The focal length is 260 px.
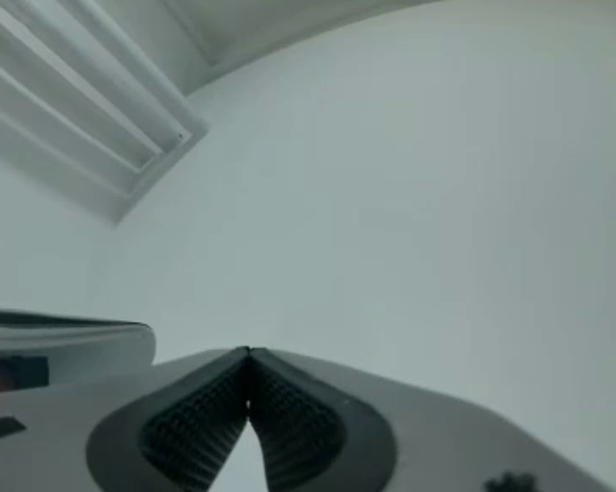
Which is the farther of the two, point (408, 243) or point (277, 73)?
point (277, 73)

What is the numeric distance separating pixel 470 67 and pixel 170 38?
1940 mm

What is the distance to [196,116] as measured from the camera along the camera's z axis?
99.3 centimetres

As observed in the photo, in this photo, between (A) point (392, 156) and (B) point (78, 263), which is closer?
(A) point (392, 156)

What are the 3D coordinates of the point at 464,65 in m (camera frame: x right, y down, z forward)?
(0.538, -0.561, 0.686)

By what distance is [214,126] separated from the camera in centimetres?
103.9

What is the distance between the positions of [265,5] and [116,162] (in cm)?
161.2

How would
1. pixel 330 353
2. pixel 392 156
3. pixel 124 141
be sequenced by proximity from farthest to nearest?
pixel 124 141
pixel 392 156
pixel 330 353

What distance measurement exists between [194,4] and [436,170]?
2149 millimetres

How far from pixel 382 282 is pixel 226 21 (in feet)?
7.249

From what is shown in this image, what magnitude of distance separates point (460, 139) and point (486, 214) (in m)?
0.214

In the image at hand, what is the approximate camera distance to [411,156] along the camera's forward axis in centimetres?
62.9

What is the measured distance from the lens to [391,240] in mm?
571

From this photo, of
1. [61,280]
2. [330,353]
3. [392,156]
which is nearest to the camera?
[330,353]

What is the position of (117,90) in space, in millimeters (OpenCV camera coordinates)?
(-813, -686, 805)

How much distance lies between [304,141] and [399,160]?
30.7 centimetres

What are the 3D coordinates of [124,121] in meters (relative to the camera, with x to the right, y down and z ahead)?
(-0.875, -0.608, 0.953)

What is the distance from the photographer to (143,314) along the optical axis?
28.62 inches

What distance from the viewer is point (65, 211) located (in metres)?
0.824

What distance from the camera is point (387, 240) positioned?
574 mm

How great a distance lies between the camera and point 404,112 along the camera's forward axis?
689 millimetres

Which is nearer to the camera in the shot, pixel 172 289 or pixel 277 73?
pixel 172 289

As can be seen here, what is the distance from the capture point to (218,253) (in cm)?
72.0
